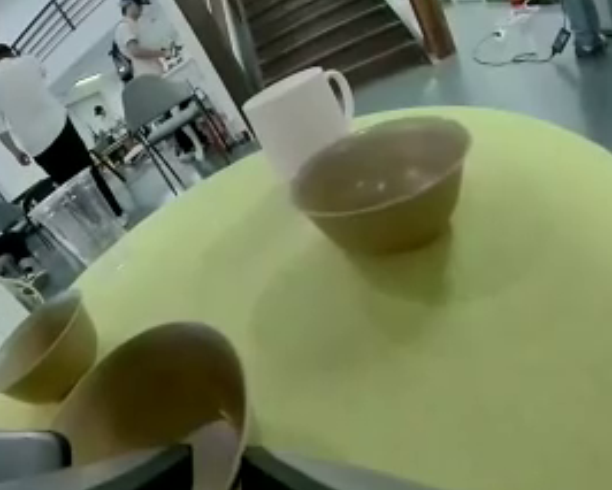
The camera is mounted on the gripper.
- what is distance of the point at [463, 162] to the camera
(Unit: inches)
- 7.1 inches from the camera.
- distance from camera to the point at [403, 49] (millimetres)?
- 2285 millimetres from the camera.
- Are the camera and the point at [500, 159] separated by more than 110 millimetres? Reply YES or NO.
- YES
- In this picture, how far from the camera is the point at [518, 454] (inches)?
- I'd say 4.1 inches.
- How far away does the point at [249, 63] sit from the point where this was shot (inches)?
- Depth: 107.6 inches.
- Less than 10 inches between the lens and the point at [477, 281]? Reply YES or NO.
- YES
